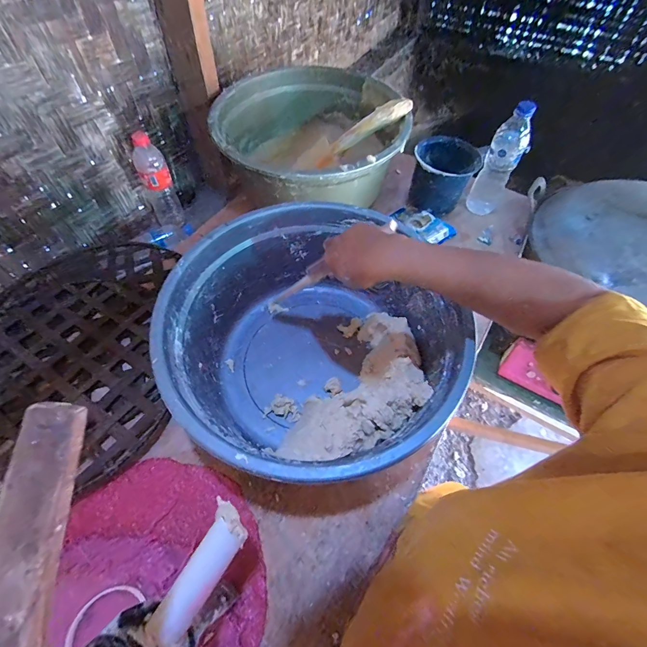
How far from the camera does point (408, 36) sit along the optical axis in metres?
1.630

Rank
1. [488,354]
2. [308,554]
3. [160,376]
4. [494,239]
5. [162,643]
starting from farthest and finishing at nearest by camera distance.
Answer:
1. [488,354]
2. [494,239]
3. [308,554]
4. [160,376]
5. [162,643]

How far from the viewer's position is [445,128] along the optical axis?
1911mm

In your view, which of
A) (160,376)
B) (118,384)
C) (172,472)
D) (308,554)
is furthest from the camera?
(118,384)

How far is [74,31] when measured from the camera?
1.907 ft

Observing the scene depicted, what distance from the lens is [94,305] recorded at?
0.646m

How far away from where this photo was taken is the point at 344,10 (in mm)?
1175

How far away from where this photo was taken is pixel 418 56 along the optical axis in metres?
1.663

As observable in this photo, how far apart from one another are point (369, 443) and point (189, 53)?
2.741 feet

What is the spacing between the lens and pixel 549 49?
1462 millimetres

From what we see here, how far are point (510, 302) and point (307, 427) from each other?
0.990ft

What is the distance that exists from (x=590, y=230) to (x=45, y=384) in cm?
102.5

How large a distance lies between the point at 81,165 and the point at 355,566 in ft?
2.899

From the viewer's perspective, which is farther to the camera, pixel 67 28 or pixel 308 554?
pixel 67 28

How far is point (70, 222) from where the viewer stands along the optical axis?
2.376ft

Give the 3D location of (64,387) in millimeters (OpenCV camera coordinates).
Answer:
(-434, 107, 560)

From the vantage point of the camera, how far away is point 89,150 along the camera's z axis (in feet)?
2.275

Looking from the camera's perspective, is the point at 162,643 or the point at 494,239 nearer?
the point at 162,643

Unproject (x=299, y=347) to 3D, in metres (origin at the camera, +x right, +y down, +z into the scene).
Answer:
(-0.045, 0.044, 0.622)

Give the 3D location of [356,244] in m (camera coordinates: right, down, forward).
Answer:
(0.039, -0.095, 0.402)

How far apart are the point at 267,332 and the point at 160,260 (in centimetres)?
30.3

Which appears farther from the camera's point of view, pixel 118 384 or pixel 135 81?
pixel 135 81

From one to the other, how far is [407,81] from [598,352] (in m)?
1.868
